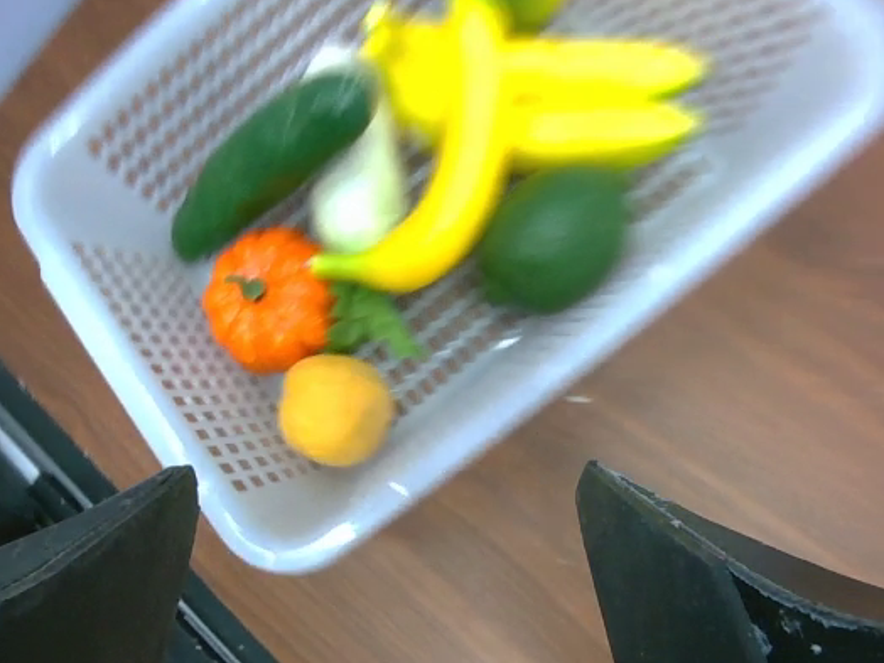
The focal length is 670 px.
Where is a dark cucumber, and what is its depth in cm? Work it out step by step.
Position in the image: (312, 120)
Edge pixels: (240, 126), (294, 191)
Apparent size = sqrt((294 - 240)^2 + (191 - 126)^2) = 85 px
Physical size ≈ 4.2 cm
Depth = focal length * physical size / apparent size = 670 * 4.2 / 85 = 33.1 cm
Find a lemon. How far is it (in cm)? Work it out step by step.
Position in the image: (338, 405)
Edge pixels: (282, 401), (392, 420)
Apparent size = sqrt((392 - 282)^2 + (420 - 401)^2) = 112 px
Physical size ≈ 5.8 cm
Depth = focal length * physical size / apparent size = 670 * 5.8 / 112 = 34.7 cm
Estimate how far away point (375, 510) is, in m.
0.278
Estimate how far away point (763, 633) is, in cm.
7.6
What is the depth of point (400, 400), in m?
0.382
